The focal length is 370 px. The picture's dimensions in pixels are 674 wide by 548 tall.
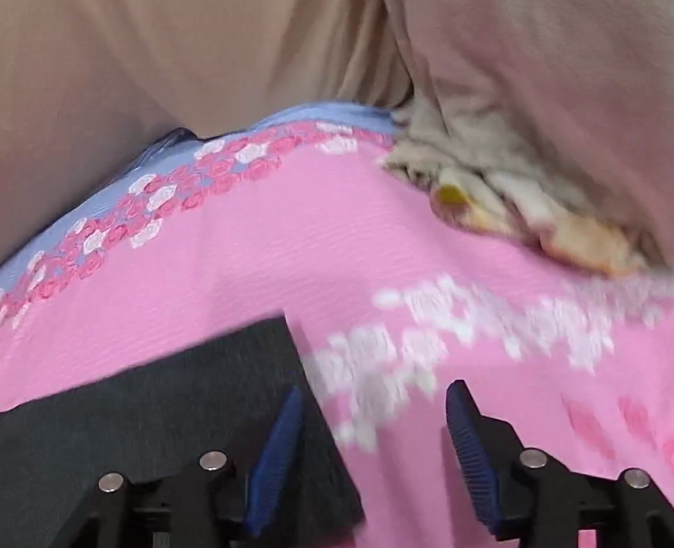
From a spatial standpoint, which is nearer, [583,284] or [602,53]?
[602,53]

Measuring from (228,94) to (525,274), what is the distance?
34.9cm

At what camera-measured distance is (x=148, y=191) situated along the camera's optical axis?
36.8cm

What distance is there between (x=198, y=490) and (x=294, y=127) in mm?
363

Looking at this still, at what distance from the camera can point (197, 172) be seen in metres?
0.36

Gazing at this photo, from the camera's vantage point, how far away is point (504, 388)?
141 millimetres

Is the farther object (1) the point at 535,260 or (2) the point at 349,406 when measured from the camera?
(1) the point at 535,260

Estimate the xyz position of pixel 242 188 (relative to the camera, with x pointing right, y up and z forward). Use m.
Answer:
(-0.084, 0.075, 0.313)

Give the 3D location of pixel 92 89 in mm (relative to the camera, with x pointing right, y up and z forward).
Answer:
(-289, 216, 315)

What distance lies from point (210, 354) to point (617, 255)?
0.885ft

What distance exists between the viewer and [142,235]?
31.3 cm

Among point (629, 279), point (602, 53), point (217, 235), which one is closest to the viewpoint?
point (602, 53)

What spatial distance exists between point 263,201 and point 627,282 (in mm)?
287

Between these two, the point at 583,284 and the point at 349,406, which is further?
the point at 583,284

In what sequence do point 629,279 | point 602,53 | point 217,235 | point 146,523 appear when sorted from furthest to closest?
point 217,235, point 629,279, point 602,53, point 146,523

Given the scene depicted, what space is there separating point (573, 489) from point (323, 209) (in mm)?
238

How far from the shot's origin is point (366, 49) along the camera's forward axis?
13.94 inches

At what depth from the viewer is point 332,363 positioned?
17.1 centimetres

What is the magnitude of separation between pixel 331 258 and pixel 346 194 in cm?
6.7

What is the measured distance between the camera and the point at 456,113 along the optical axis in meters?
0.28

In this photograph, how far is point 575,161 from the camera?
0.20m

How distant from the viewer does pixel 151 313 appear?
0.786ft

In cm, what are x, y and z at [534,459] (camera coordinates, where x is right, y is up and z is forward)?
(4.5, -4.3, 6.8)
